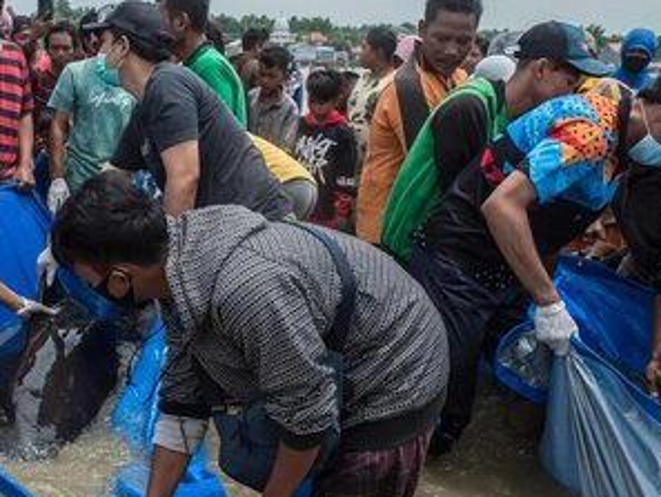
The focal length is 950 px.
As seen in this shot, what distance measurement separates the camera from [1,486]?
237cm

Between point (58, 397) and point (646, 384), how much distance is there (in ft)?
7.23

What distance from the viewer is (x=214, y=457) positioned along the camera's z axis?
3480mm

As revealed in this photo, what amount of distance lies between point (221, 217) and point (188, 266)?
17cm

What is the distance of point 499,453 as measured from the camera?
3723 mm

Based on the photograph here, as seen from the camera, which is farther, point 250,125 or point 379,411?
point 250,125

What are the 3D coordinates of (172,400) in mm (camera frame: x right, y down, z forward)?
(-406, 391, 2407)

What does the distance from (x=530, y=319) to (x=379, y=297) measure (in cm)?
121

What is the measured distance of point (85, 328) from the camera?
381 cm

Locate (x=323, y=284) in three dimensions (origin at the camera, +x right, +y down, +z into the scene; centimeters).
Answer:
(-2, 8, 218)

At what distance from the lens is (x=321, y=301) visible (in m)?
2.17

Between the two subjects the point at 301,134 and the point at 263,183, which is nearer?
the point at 263,183

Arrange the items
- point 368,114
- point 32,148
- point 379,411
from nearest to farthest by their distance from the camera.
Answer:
point 379,411, point 32,148, point 368,114

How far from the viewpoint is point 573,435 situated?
3.30 meters

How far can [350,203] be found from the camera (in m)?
6.36

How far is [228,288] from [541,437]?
192 centimetres

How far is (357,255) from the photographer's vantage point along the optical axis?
2.37 m

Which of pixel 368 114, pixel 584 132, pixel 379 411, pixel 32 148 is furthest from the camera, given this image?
pixel 368 114

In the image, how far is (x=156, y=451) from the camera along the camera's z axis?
7.92ft

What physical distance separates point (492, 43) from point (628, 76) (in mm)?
5456

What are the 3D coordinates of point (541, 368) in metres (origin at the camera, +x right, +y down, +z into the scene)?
(0.72, 0.42, 3.38)

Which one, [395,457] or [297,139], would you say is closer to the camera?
[395,457]

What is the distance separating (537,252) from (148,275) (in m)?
1.65
